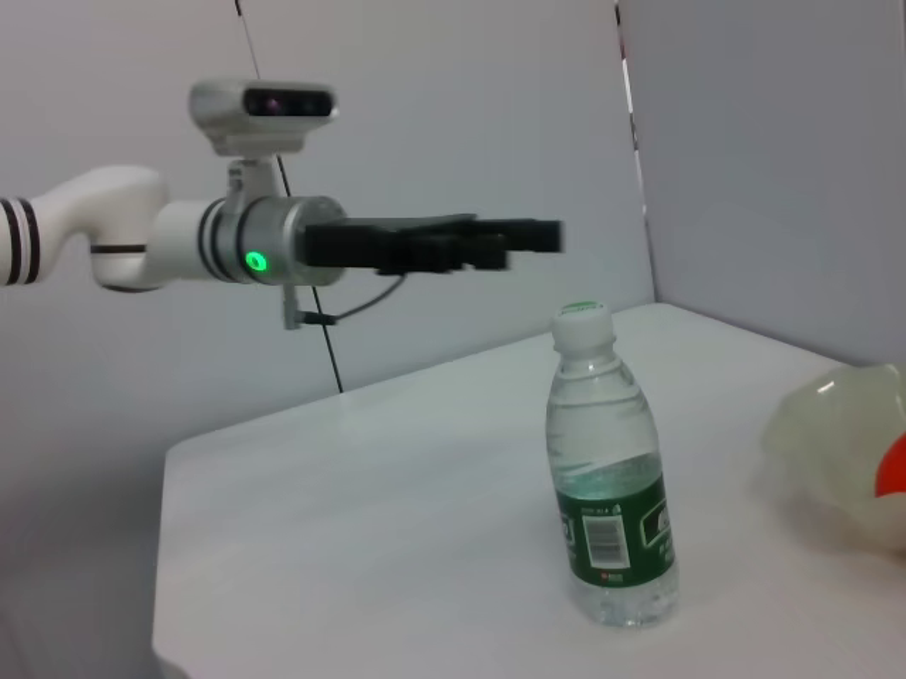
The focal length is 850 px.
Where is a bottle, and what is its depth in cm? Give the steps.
Position in the image: (613, 488)
Edges: (581, 303), (629, 625)
Size in the image = sqrt((629 - 581)^2 + (625 - 303)^2) = 326 px
Real size ≈ 17.8 cm
Distance from the camera = focal length * real size / size in the image = 850 * 17.8 / 326 = 46.4 cm
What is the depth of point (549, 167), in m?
0.979
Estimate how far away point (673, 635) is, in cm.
45.9
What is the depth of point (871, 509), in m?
0.456
